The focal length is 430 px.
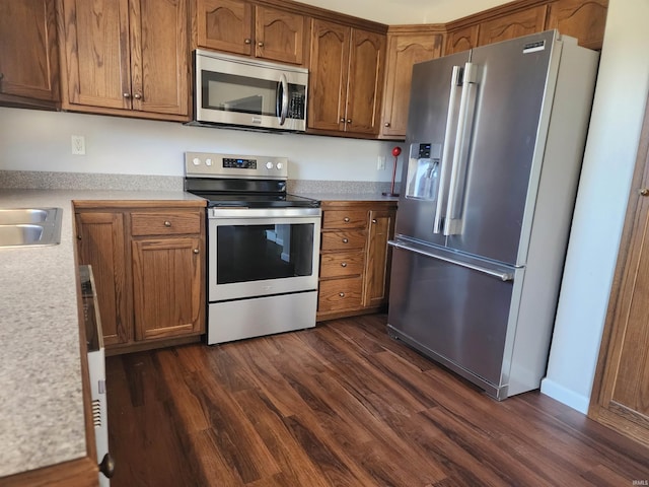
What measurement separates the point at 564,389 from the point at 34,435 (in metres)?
2.38

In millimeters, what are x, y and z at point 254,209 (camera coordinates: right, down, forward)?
(-416, -201, 2529)

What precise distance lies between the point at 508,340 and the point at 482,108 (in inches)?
45.6

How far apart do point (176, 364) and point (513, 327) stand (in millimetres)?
1776

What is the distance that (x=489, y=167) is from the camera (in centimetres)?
211

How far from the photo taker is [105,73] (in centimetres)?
227

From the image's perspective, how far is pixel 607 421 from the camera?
2.00 meters

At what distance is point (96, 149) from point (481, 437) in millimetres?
2578

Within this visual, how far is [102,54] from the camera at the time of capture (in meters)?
2.25

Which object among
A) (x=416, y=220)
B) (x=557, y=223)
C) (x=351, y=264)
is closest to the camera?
(x=557, y=223)

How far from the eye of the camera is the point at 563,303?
2180mm

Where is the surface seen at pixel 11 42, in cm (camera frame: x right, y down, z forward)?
(-139, -89, 190)

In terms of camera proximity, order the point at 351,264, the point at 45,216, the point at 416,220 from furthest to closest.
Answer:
the point at 351,264
the point at 416,220
the point at 45,216

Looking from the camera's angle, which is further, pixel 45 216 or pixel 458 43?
pixel 458 43

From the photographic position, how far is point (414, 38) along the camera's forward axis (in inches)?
119

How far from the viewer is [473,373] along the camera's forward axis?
2271mm

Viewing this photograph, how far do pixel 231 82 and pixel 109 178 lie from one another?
3.09 feet

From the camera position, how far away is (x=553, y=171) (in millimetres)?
2023

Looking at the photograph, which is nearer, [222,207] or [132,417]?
[132,417]

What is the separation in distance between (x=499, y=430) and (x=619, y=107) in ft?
5.08

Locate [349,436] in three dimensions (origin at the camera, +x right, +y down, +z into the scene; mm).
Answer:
(106, 823, 1824)

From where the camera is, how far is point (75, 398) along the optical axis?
1.69ft

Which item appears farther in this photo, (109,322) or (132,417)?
(109,322)
